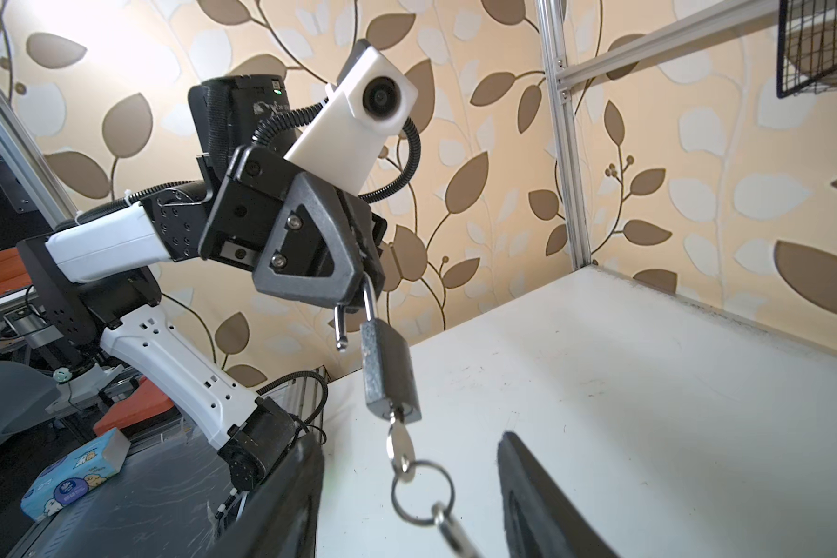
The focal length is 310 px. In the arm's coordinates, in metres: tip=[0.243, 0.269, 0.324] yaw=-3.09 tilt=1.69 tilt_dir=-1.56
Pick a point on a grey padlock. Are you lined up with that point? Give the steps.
Grey padlock: at (391, 392)
Spot straight below the gripper: (407, 452)
Gap right in the picture: about -0.002 m
Gap up in the picture: about 0.009 m
Picture right, in the arm's axes = (cos(yaw), sin(yaw)) = (cos(-3.09), sin(-3.09)) = (-0.999, -0.052)
Picture up, in the arm's axes = (-sin(yaw), cos(yaw)) = (0.052, -0.999)
Move = gap right * picture right + gap up * picture up = -0.002 * (-0.999, -0.052) + 0.009 * (0.052, -0.999) = (0.002, -0.009) m
New position = tip + move = (0.243, 0.269) + (0.002, -0.009) = (0.245, 0.260) m
Length of the move = sqrt(0.002^2 + (-0.009)^2) = 0.009 m
Lined up (within 0.02 m)? 0.009 < 0.02, so yes
